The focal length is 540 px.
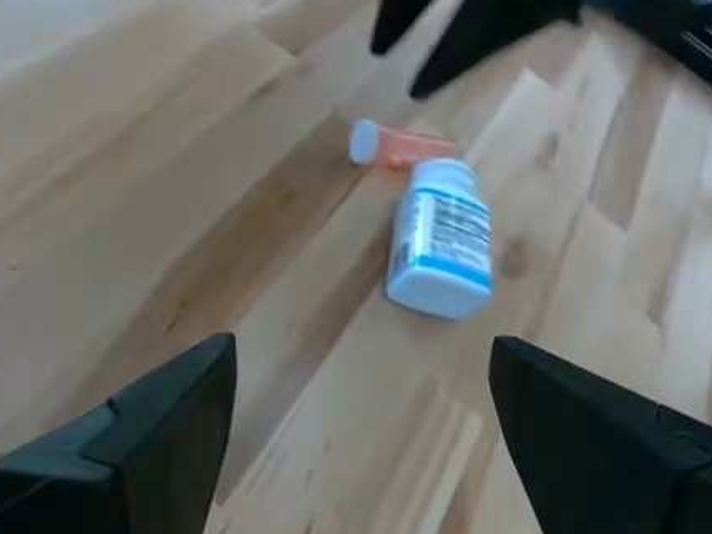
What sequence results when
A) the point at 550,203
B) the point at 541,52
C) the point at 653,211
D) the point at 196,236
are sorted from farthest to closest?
the point at 541,52
the point at 653,211
the point at 550,203
the point at 196,236

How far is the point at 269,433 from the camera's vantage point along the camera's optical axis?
0.774ft

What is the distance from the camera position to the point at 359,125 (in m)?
0.330

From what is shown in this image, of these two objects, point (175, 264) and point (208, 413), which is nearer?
point (208, 413)

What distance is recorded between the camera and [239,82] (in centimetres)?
33.0

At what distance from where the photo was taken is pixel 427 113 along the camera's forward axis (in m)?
0.387

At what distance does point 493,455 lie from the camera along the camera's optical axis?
27.6 cm

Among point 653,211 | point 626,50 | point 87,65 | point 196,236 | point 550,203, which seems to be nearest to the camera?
point 196,236

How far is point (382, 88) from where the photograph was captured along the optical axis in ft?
1.249

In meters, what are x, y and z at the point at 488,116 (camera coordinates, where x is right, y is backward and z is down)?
(0.100, -0.413, -0.114)

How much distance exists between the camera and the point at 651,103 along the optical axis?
1.724 ft

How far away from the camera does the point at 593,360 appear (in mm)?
335

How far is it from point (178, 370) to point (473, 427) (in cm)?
22.5

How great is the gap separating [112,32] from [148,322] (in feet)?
0.613

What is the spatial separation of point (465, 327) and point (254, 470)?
0.143 meters

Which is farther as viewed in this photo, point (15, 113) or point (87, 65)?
point (87, 65)

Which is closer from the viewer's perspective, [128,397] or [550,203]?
[128,397]

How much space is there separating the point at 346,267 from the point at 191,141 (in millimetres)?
111

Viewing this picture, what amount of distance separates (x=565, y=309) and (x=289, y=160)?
19.5 centimetres

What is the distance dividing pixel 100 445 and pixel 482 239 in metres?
0.254

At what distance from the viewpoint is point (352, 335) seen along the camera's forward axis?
0.276 meters

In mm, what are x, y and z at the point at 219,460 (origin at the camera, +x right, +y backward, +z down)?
(-24, -94, 34)

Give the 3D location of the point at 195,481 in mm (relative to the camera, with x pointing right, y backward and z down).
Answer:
(-24, -80, 33)
